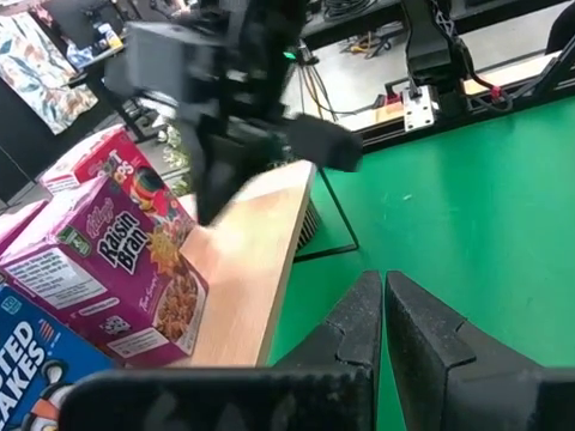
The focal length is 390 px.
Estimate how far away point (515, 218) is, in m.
0.454
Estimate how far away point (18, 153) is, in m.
3.926
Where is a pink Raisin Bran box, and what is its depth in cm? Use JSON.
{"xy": [97, 265], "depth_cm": 21.6}
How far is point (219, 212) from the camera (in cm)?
29.1
